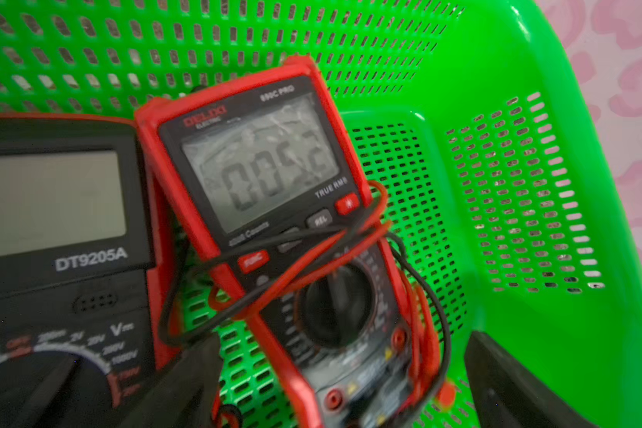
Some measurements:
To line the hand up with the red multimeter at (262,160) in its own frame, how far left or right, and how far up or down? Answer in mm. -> 34 millimeters left, 53 millimeters up.
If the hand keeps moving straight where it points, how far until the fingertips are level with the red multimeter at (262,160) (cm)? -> Around 4.1 centimeters.
